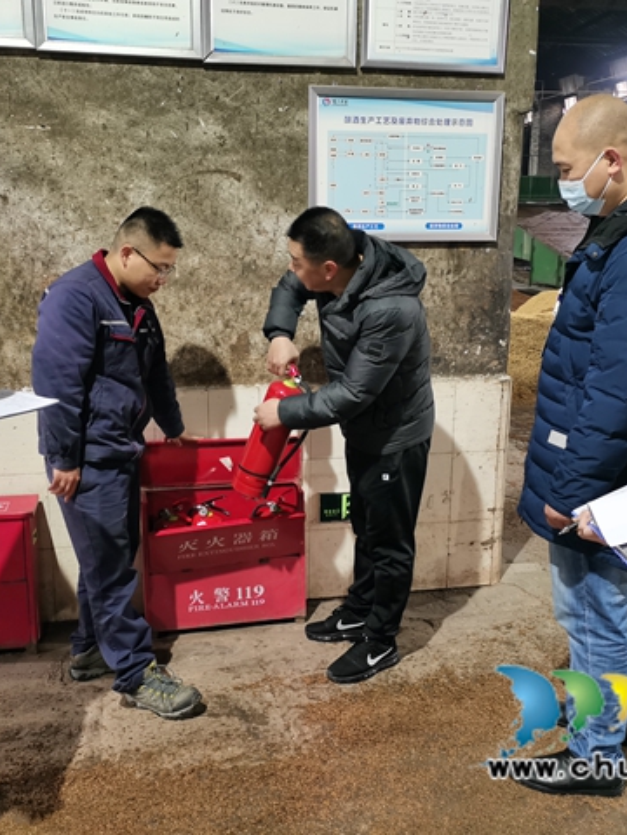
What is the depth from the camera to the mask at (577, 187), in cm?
206.0
